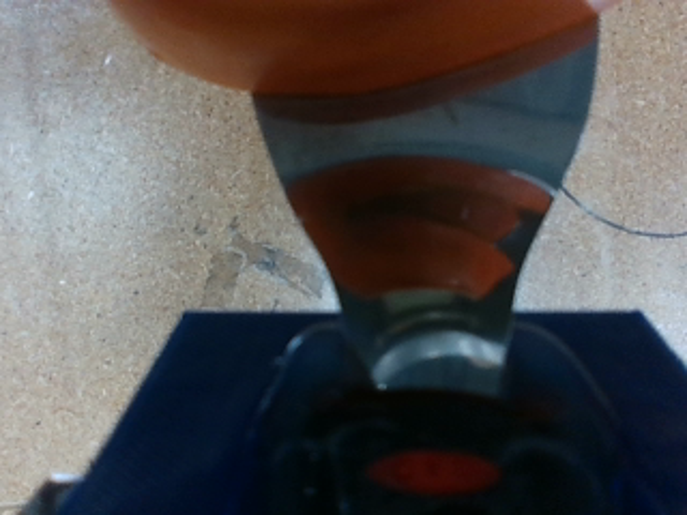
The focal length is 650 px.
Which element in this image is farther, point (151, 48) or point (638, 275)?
point (638, 275)

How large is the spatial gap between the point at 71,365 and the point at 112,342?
0.018 metres

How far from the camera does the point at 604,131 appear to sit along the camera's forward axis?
0.841 feet

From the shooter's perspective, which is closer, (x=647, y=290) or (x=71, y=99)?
(x=71, y=99)

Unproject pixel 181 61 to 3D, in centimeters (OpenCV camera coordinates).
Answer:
(-6.2, -7.0, 23.8)

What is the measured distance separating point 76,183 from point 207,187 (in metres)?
0.047

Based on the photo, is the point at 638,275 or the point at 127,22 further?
the point at 638,275

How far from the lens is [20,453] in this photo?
25.7cm

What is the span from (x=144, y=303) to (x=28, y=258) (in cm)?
4.4

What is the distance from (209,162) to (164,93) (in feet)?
0.094

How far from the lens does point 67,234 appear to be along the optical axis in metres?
0.244

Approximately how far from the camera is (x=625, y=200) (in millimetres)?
262

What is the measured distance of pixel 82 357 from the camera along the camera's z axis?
25.3 cm

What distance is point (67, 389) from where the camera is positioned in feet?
0.835

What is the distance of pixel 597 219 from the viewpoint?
0.262 m

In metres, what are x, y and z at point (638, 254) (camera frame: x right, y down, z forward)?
(0.115, -0.001, 0.267)

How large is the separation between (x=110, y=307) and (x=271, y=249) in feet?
0.212

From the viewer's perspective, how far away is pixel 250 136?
0.801 ft

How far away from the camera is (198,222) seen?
0.813 ft

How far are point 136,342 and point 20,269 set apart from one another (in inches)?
1.95

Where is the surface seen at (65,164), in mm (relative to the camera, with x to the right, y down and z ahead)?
(-105, -33, 240)
